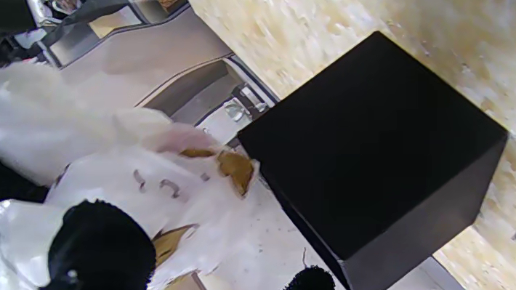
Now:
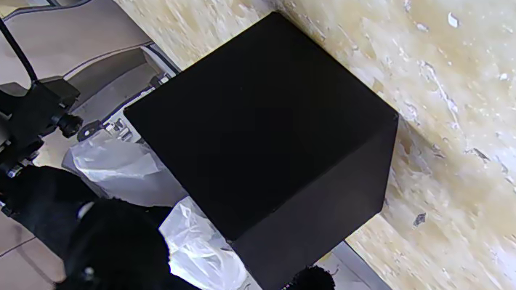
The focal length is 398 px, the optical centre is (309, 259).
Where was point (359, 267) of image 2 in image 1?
[439, 274]
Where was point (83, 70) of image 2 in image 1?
[173, 82]
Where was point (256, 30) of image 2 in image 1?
[361, 49]
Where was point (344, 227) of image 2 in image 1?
[439, 240]
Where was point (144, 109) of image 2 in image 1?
[254, 132]
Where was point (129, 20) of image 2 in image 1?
[212, 34]
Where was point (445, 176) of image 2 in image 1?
out of view
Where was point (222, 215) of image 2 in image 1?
[332, 235]
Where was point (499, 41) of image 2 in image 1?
out of view
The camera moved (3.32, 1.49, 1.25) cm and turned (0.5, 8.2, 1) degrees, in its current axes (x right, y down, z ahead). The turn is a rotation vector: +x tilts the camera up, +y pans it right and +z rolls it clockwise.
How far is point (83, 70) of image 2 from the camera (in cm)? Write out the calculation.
In image 1: (173, 82)
Lens distortion: small
Corrected for the turn = (173, 82) rotated by (-0.5, -8.2, -1) degrees = (103, 78)
Parallax in x = 103 - 83 = 20 px
Pixels from centre = 103 - 309 = -206 px
Depth = (focal length * move right - pixels from centre * move ahead) / parallax = (398 * 3.32 - (-206) * 1.25) / 20 = (1321.36 - (-257.5)) / 20 = 1578.86 / 20 = 78.9 cm
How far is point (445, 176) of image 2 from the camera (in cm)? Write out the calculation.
In image 1: out of view, so can't triangulate
Estimated depth ≈ 28.0 cm
